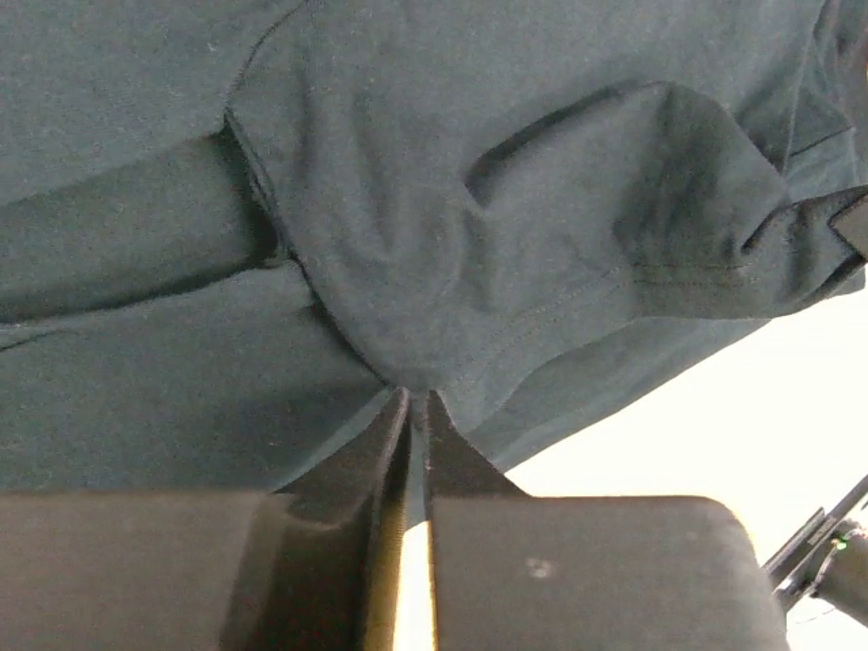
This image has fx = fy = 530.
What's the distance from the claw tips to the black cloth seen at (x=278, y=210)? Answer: About 6.2 centimetres.
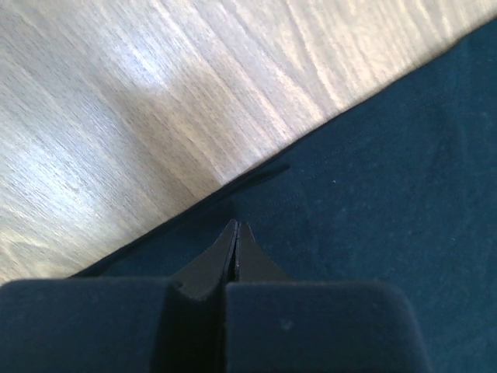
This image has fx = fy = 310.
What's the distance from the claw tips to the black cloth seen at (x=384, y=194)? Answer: About 9.4 centimetres.
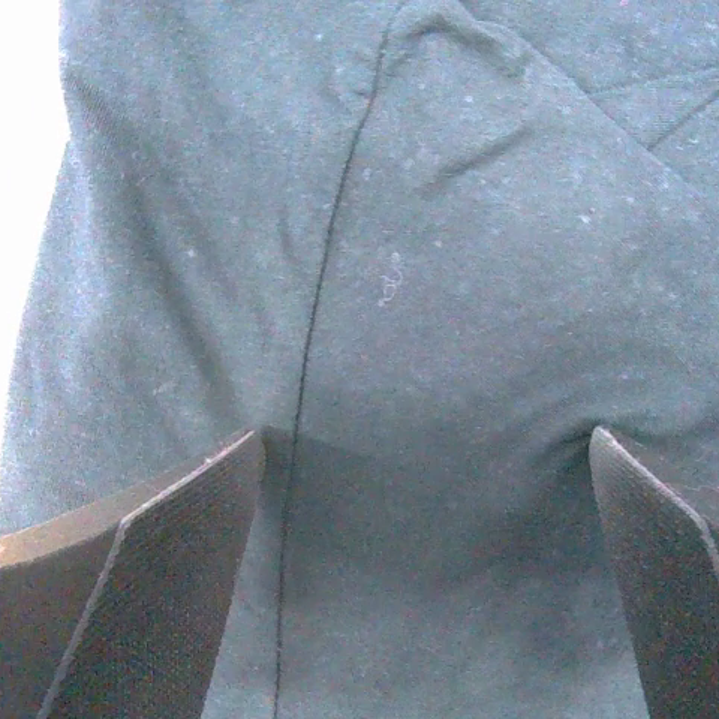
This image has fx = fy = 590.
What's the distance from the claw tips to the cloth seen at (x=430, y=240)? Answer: About 5.1 centimetres.
